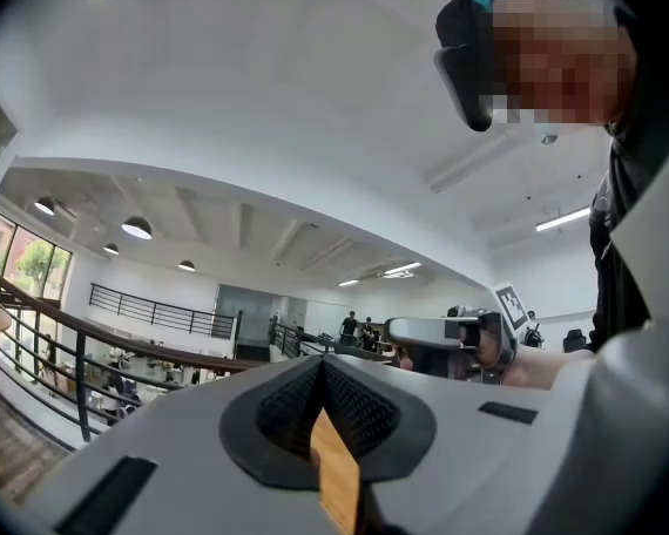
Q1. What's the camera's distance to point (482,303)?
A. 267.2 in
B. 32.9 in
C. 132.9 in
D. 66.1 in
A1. C

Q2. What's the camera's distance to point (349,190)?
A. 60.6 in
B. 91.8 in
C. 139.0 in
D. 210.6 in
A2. A

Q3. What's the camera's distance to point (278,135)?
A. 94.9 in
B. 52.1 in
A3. B

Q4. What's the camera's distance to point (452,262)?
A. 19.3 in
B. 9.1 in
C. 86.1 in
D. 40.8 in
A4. C

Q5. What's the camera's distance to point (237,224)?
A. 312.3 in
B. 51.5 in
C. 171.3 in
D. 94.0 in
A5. C

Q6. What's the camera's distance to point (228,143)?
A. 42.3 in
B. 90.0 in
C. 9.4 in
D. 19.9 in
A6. A

